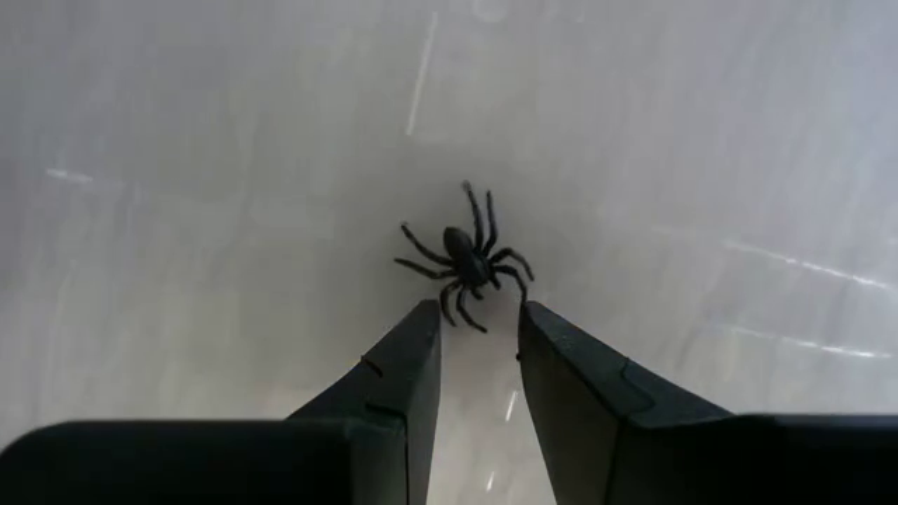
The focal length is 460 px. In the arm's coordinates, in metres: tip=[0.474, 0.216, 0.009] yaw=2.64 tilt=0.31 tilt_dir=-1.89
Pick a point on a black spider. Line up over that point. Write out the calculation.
Black spider: pixel (470, 260)
Where the gripper would land: (491, 329)
Error right in the image ≈ -0.005 m
Error up in the image ≈ 0.018 m
Image right, in the arm's axes = (cos(yaw), sin(yaw)) = (cos(2.64), sin(2.64)) = (-0.877, 0.481)
Image up, in the arm's axes = (-sin(yaw), cos(yaw)) = (-0.481, -0.877)
Move = error right × image right + error up × image up = -0.005 × (-0.877, 0.481) + 0.018 × (-0.481, -0.877) = (-0.004, -0.018) m
Goal = tip + move = (0.474, 0.216) + (-0.004, -0.018) = (0.470, 0.198) m
Distance to move = √((-0.004)² + (-0.018)²) = 0.018 m
Lined up to begin with (within 0.02 m)? 0.018 < 0.02, so yes
